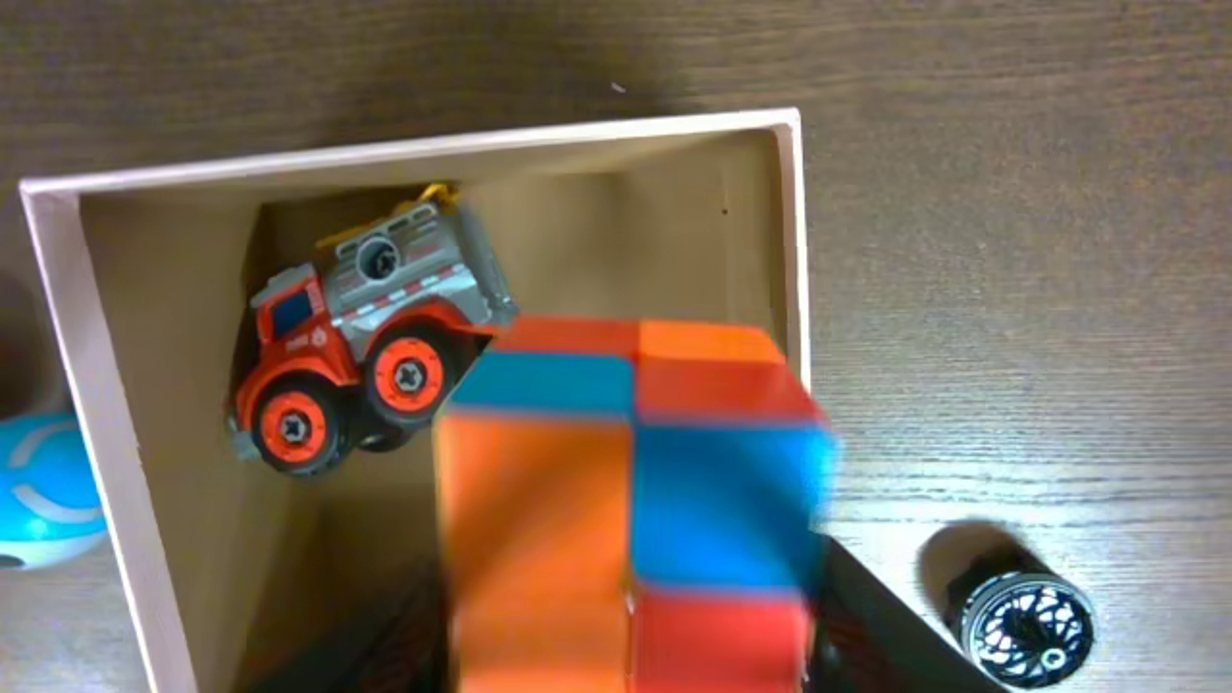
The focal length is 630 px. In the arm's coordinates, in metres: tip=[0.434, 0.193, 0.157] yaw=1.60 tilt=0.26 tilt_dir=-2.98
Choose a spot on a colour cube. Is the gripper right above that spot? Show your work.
Colour cube: pixel (640, 445)
Going straight down, the gripper lands at: (609, 573)
Offset right in the picture ≈ 0.004 m
Offset up in the picture ≈ 0.027 m
Picture right, in the arm's axes = (cos(yaw), sin(yaw)) = (cos(1.60), sin(1.60)) = (-0.029, 1.000)
Picture up, in the arm's axes = (-sin(yaw), cos(yaw)) = (-1.000, -0.029)
Move = offset right × picture right + offset up × picture up = 0.004 × (-0.029, 1.000) + 0.027 × (-1.000, -0.029) = (-0.027, 0.003) m
New position = tip + move = (0.434, 0.193) + (-0.027, 0.003) = (0.407, 0.196) m
Distance to move = √((-0.027)² + 0.003²) = 0.027 m
Lined up (within 0.02 m)? 0.027 ≥ 0.02, so no
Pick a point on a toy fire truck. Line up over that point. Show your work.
Toy fire truck: pixel (374, 330)
Going straight down, the gripper lands at: (609, 573)
Offset right in the picture ≈ -0.080 m
Offset up in the picture ≈ 0.021 m
Picture right, in the arm's axes = (cos(yaw), sin(yaw)) = (cos(1.60), sin(1.60)) = (-0.029, 1.000)
Picture up, in the arm's axes = (-sin(yaw), cos(yaw)) = (-1.000, -0.029)
Move = offset right × picture right + offset up × picture up = -0.080 × (-0.029, 1.000) + 0.021 × (-1.000, -0.029) = (-0.019, -0.081) m
New position = tip + move = (0.434, 0.193) + (-0.019, -0.081) = (0.415, 0.112) m
Distance to move = √((-0.019)² + (-0.081)²) = 0.083 m
Lined up already (within 0.02 m)? 0.083 ≥ 0.02, so no
